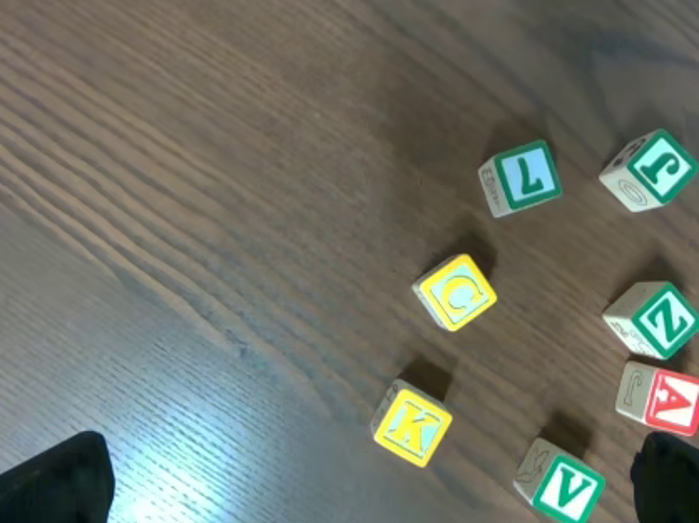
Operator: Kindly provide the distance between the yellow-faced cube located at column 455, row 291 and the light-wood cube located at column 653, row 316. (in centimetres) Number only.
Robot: 10.5
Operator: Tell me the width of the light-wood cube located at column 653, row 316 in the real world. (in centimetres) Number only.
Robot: 3.8
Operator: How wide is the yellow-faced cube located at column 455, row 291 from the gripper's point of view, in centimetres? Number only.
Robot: 3.2
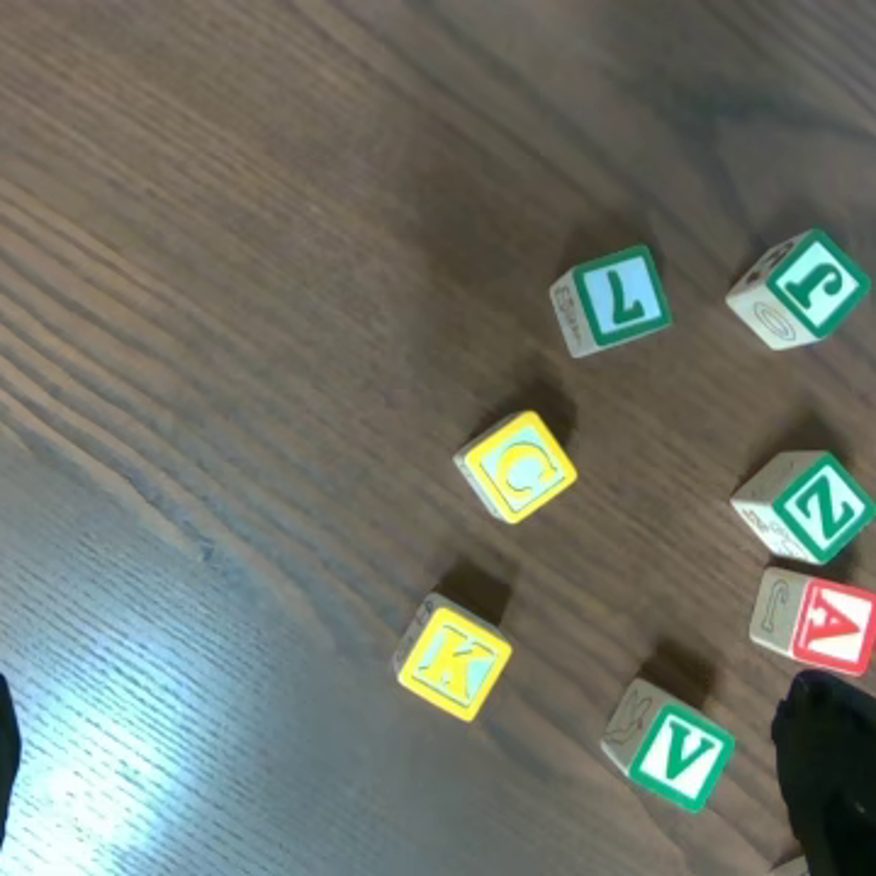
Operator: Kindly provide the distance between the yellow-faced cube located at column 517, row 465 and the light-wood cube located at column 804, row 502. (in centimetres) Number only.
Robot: 10.5
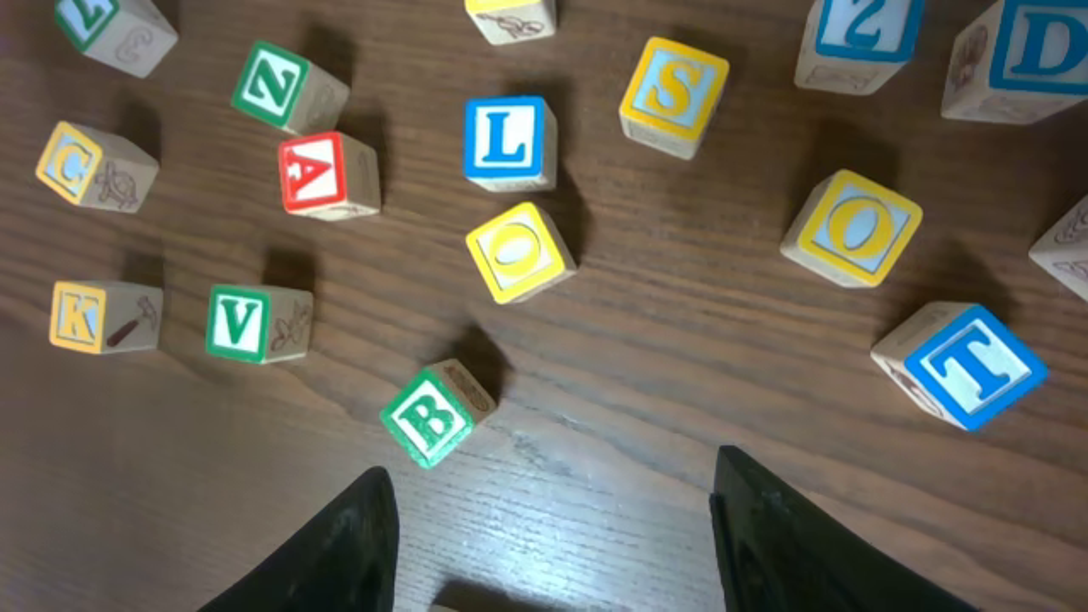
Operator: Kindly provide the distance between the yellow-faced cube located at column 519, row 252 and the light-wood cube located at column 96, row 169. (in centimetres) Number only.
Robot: 20.4
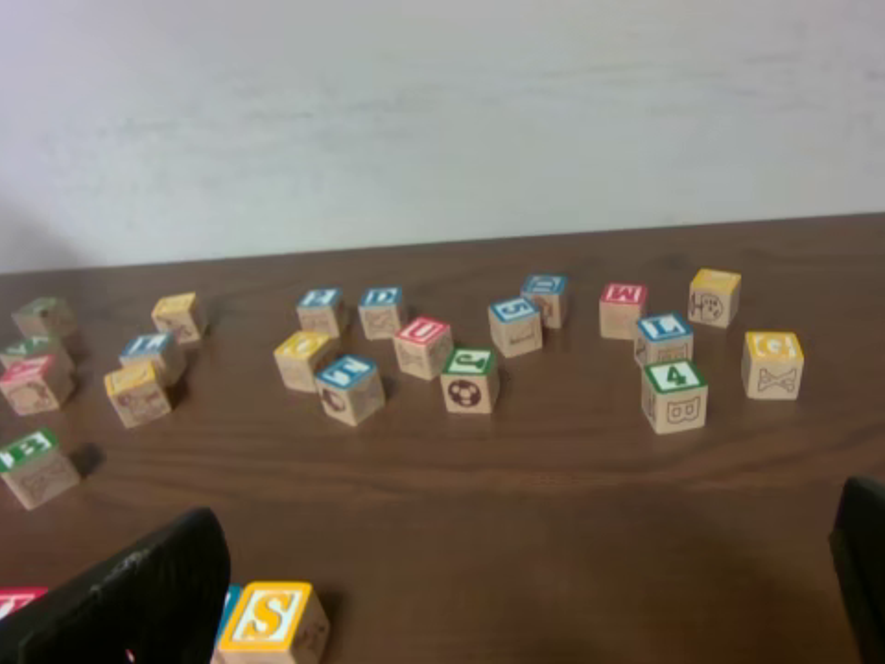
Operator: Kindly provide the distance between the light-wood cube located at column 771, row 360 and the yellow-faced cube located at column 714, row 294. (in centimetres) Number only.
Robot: 8.9
